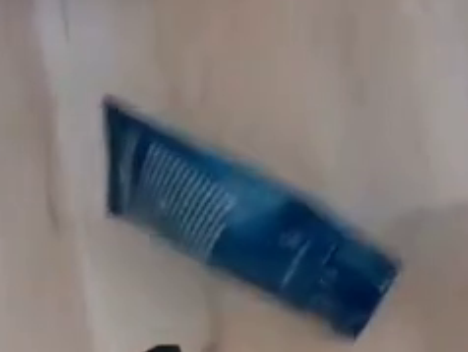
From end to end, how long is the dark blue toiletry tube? 0.095 m.
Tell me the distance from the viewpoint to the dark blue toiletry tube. 0.188 m.
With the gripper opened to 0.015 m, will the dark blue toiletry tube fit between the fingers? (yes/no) No.
